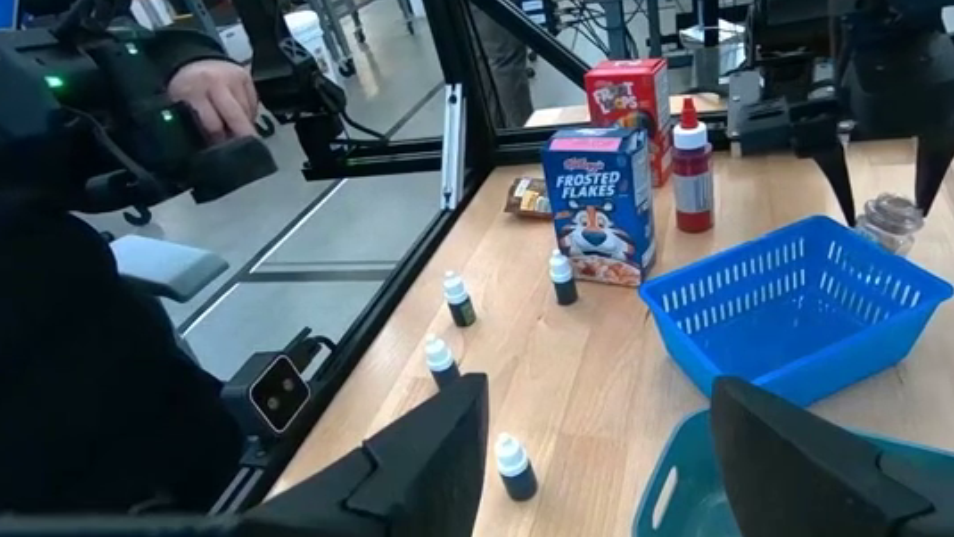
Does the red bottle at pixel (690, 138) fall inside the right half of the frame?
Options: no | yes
yes
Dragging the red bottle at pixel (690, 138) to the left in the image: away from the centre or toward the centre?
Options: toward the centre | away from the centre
toward the centre
